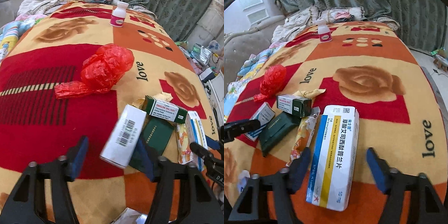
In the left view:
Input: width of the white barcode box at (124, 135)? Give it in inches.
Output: approximately 1.1 in
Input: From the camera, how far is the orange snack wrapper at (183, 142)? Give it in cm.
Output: approximately 14.1 cm
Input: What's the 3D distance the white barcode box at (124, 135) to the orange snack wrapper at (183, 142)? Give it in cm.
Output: approximately 11.2 cm
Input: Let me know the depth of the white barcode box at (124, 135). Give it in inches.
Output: approximately 4.4 in
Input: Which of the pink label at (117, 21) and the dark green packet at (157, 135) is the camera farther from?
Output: the pink label
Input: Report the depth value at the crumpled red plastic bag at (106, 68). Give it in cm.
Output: approximately 12.8 cm
